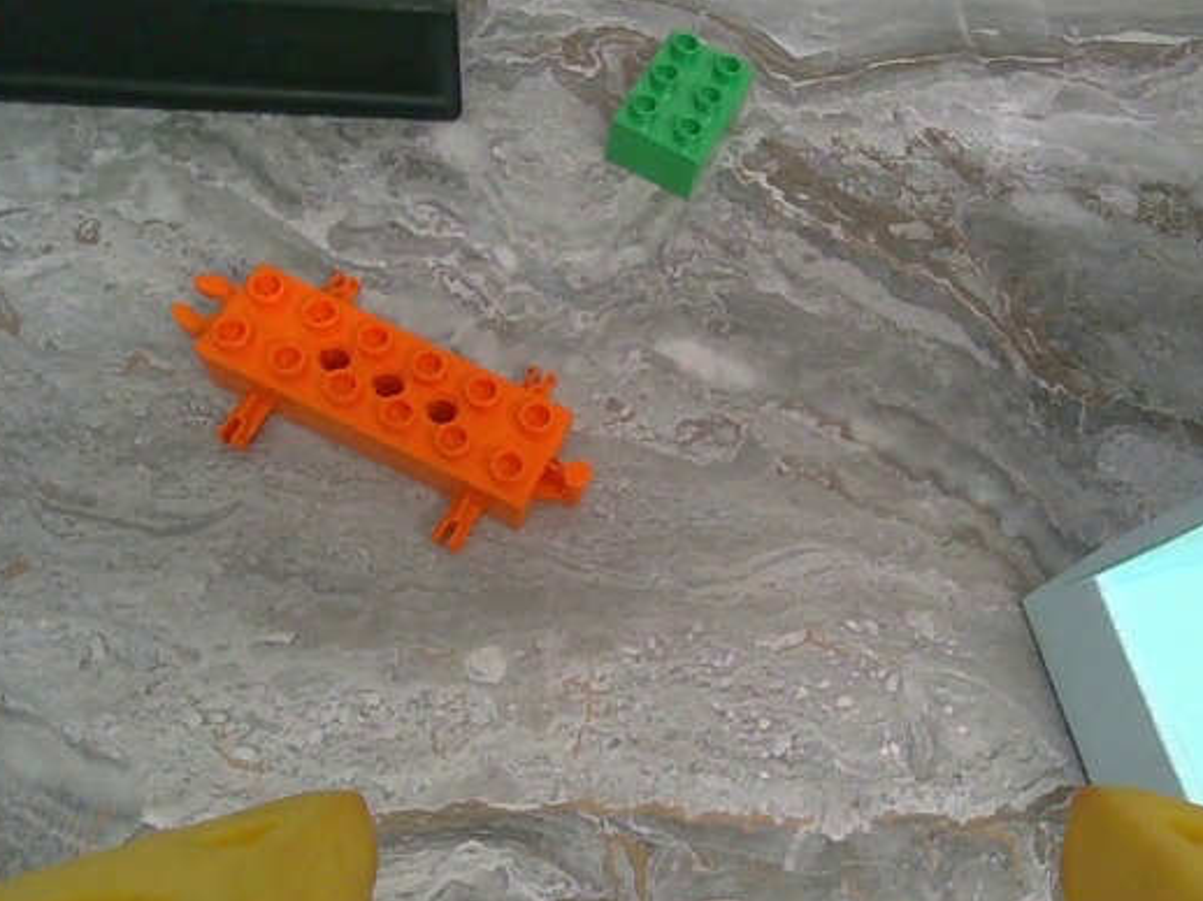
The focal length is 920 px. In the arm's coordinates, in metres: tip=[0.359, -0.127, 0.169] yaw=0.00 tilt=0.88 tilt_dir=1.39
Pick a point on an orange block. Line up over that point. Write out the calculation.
Orange block: pixel (386, 395)
Spot straight below the gripper: (588, 878)
Offset right in the picture ≈ -0.064 m
Offset up in the picture ≈ 0.124 m
Picture right, in the arm's axes = (cos(yaw), sin(yaw)) = (cos(0.00), sin(0.00)) = (1.000, 0.000)
Picture up, in the arm's axes = (-sin(yaw), cos(yaw)) = (0.000, 1.000)
Move = offset right × picture right + offset up × picture up = -0.064 × (1.000, 0.000) + 0.124 × (0.000, 1.000) = (-0.064, 0.124) m
Goal = tip + move = (0.359, -0.127) + (-0.064, 0.124) = (0.295, -0.003) m
Length of the move = √((-0.064)² + 0.124²) = 0.140 m
Already lined up (within 0.02 m)? 0.140 ≥ 0.02, so no
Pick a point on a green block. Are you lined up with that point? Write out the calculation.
Green block: pixel (681, 112)
Spot straight below the gripper: (588, 878)
Offset right in the picture ≈ 0.015 m
Offset up in the picture ≈ 0.232 m
Picture right, in the arm's axes = (cos(yaw), sin(yaw)) = (cos(0.00), sin(0.00)) = (1.000, 0.000)
Picture up, in the arm's axes = (-sin(yaw), cos(yaw)) = (0.000, 1.000)
Move = offset right × picture right + offset up × picture up = 0.015 × (1.000, 0.000) + 0.232 × (0.000, 1.000) = (0.015, 0.232) m
Goal = tip + move = (0.359, -0.127) + (0.015, 0.232) = (0.374, 0.105) m
Length of the move = √(0.015² + 0.232²) = 0.232 m
Lined up (within 0.02 m)? 0.232 ≥ 0.02, so no
